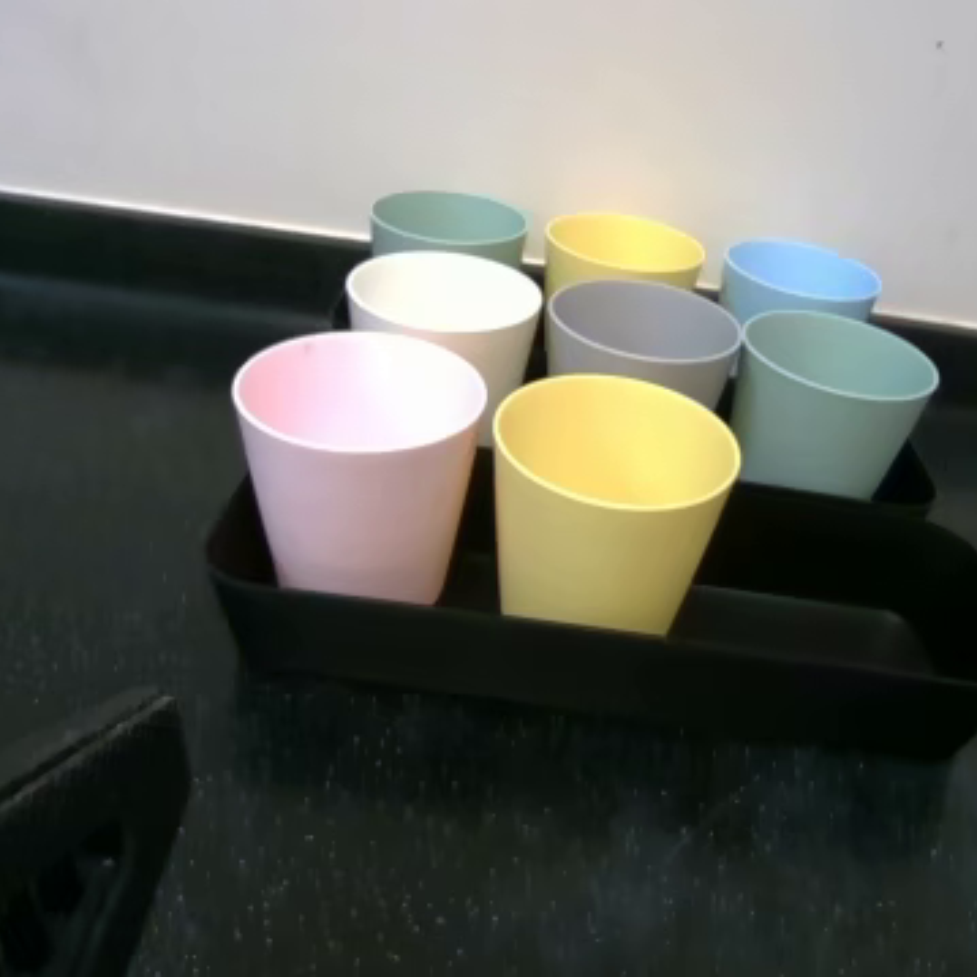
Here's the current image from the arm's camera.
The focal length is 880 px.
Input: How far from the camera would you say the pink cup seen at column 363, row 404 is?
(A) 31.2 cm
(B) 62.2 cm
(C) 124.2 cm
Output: A
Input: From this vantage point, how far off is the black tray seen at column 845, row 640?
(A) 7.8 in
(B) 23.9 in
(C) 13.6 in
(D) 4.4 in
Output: C
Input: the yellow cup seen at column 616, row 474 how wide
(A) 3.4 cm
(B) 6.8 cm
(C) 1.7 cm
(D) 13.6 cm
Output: B
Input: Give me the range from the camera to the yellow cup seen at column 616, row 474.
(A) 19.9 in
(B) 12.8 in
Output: B
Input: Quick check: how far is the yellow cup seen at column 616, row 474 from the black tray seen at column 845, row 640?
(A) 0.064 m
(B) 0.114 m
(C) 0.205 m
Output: B
